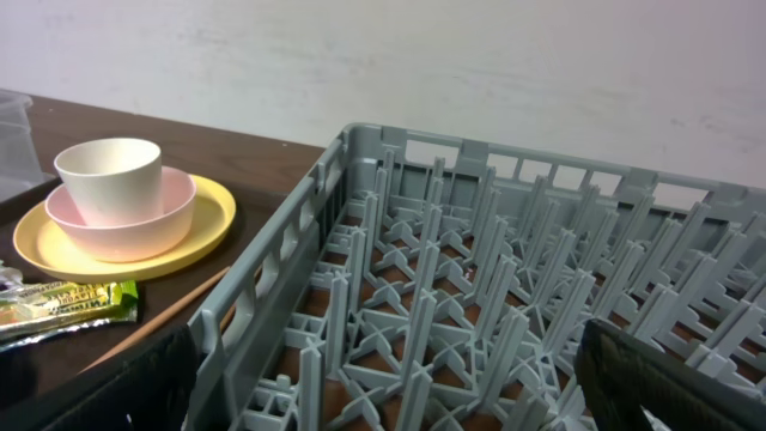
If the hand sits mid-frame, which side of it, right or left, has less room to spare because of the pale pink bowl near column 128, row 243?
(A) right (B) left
(B)
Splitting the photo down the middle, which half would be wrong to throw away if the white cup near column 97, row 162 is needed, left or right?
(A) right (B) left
(B)
